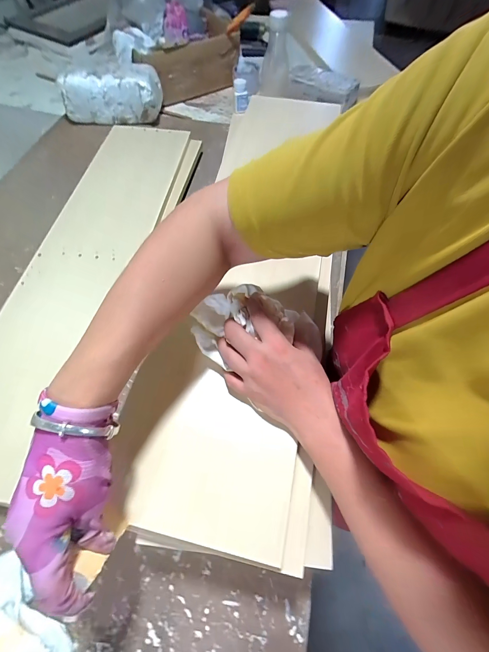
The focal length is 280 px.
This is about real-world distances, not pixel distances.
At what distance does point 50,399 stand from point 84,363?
0.04m

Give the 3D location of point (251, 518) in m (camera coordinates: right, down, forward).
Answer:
(0.007, 0.188, 0.272)

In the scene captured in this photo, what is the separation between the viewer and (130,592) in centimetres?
33.6

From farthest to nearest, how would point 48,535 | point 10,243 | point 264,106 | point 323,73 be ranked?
point 323,73 → point 264,106 → point 10,243 → point 48,535

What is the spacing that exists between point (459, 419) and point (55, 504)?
28.2 cm

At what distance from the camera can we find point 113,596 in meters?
0.34

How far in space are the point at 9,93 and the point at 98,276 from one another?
0.95m

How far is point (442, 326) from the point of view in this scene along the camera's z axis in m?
0.19

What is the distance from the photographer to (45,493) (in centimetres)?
19.2

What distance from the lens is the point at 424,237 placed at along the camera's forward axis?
0.18 meters

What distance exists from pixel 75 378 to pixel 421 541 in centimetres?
29.3

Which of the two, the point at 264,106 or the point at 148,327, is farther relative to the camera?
the point at 264,106

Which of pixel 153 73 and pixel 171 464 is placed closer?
pixel 171 464

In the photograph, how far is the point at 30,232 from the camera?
0.63 metres

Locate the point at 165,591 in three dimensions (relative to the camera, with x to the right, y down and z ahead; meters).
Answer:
(-0.095, 0.322, 0.338)

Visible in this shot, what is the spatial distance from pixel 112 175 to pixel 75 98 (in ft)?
0.72

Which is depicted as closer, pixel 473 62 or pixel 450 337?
pixel 473 62

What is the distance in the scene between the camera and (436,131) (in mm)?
153

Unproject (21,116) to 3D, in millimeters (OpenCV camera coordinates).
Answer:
(-687, -643, 858)

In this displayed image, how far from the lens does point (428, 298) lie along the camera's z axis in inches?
7.77

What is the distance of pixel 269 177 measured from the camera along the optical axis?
0.718 feet

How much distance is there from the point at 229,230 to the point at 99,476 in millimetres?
221

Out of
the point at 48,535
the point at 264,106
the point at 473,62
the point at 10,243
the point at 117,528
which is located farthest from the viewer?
the point at 264,106
